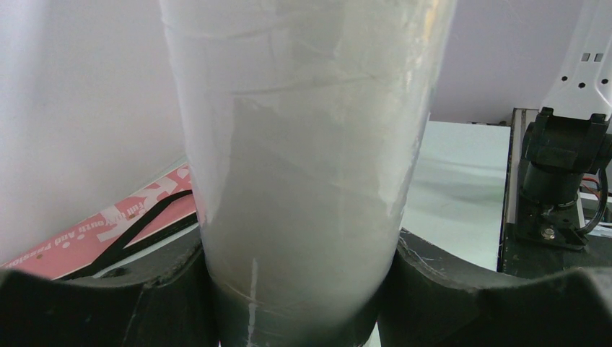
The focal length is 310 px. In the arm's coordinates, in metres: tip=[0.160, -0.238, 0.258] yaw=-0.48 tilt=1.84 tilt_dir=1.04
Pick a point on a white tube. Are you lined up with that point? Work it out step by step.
White tube: pixel (307, 75)
Spot straight below the gripper: below the image
Gap right in the image ≈ 0.017 m
Gap up in the image ≈ -0.057 m (measured parallel to the ground, though from here the point appears above the landing spot)
Image right, in the arm's axes = (cos(yaw), sin(yaw)) = (cos(-0.48), sin(-0.48)) = (0.887, -0.462)
Image up, in the arm's axes = (-sin(yaw), cos(yaw)) = (0.462, 0.887)
Move = gap right × image right + gap up × image up = 0.017 × (0.887, -0.462) + (-0.057) × (0.462, 0.887) = (-0.011, -0.058) m
Target = tip + move = (0.160, -0.238) + (-0.011, -0.058) = (0.149, -0.296) m
Length of the move = √((-0.011)² + (-0.058)²) = 0.059 m
Lined up (within 0.02 m)? 0.059 ≥ 0.02, so no
